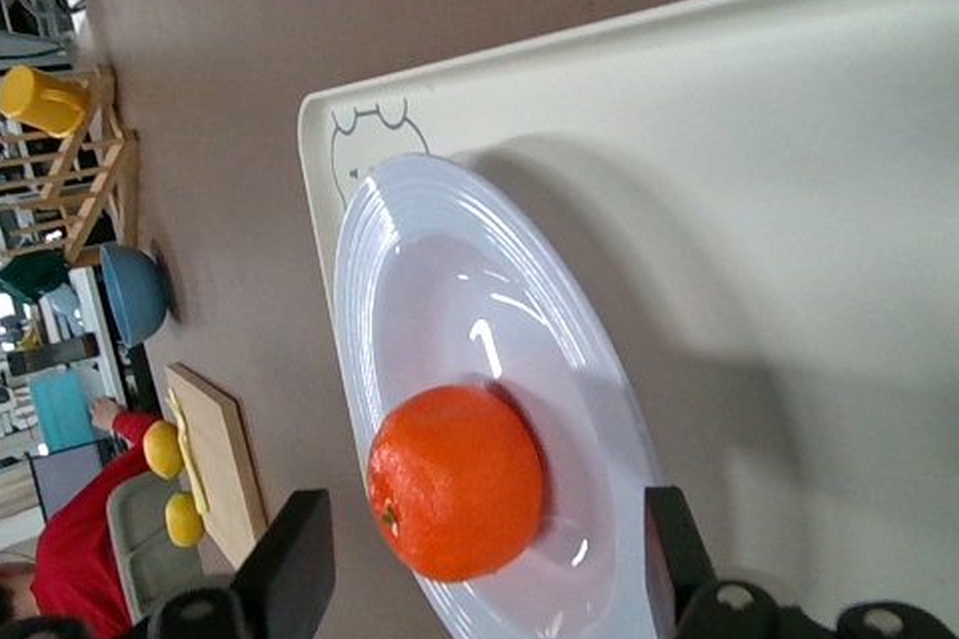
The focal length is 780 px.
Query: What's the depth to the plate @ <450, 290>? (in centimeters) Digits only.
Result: 34.6
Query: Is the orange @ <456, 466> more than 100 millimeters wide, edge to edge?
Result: No.
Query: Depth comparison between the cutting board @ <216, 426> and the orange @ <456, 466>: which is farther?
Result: cutting board
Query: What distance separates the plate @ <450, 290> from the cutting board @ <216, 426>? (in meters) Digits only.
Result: 0.601
